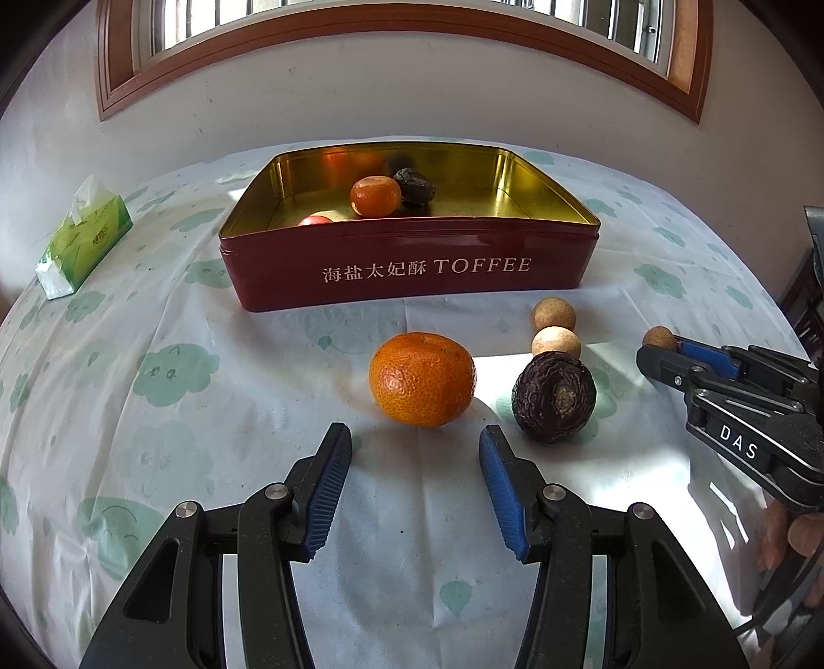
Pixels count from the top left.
Can I get the width of the dimpled mandarin at pixel (422, 374)? Measure in cm. Answer in JSON. -> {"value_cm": 4.1}
Camera-to-dark wrinkled fruit at pixel (553, 393) range? Measure in cm. Answer in JSON. -> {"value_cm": 12.0}
Give me the range from the camera to the dimpled mandarin at pixel (422, 374). Measure in cm. Answer in JSON. -> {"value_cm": 11.3}
how far is the dark wrinkled fruit at pixel (553, 393) from the dimpled mandarin at pixel (422, 374) in real life
Measure in cm. Answer in JSON. -> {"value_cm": 5.5}
